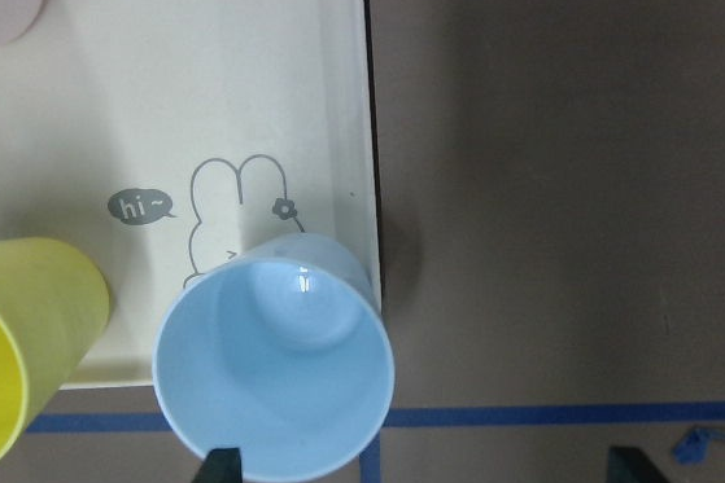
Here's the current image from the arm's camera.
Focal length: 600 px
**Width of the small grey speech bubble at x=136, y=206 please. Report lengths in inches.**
0.5 in

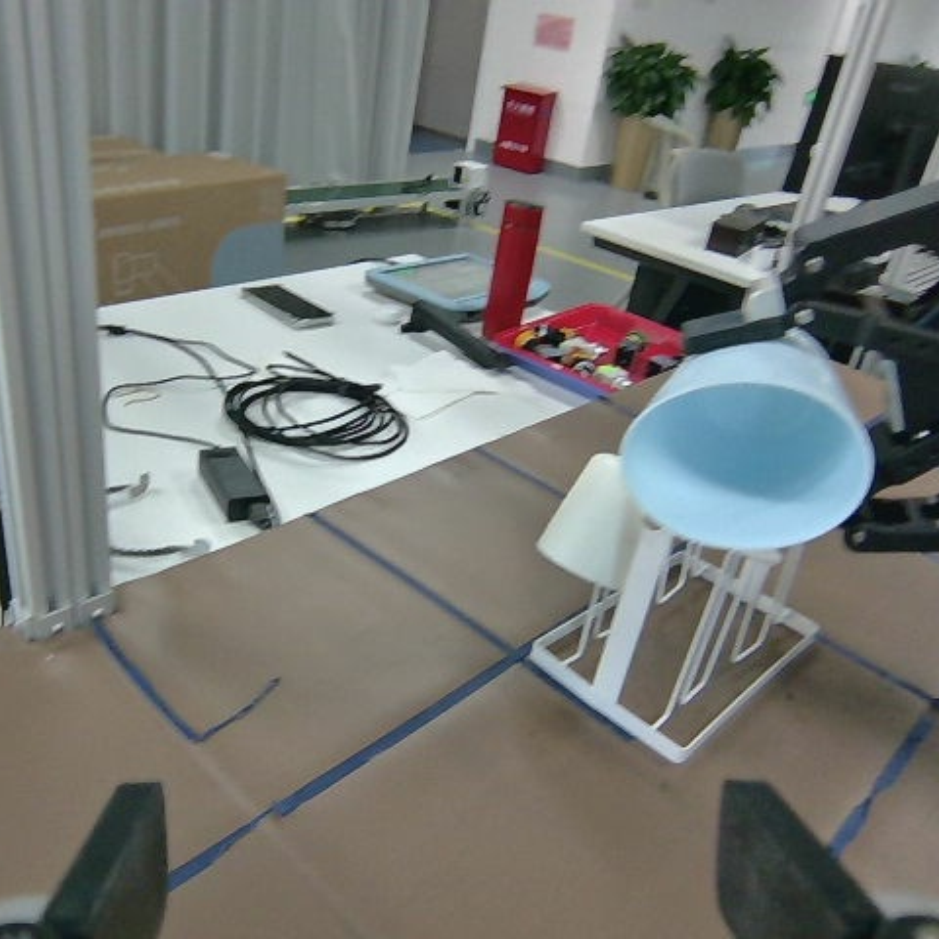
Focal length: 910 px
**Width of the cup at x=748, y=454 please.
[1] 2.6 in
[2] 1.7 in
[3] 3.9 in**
3

